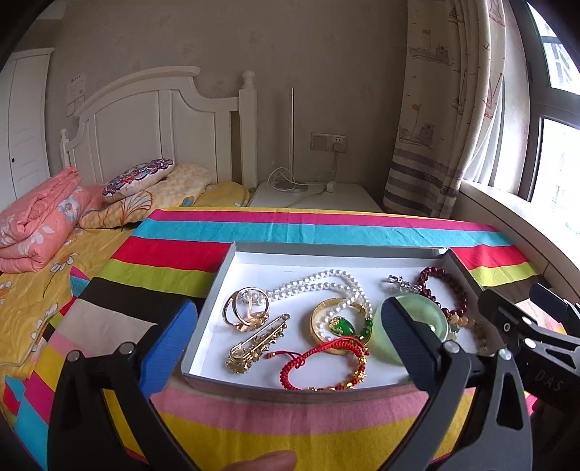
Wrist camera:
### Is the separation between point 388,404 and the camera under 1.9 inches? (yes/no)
no

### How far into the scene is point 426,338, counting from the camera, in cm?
6.8

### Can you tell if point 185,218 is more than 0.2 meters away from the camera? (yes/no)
yes

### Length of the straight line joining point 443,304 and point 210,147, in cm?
109.8

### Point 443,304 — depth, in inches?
8.0

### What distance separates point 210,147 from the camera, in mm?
987

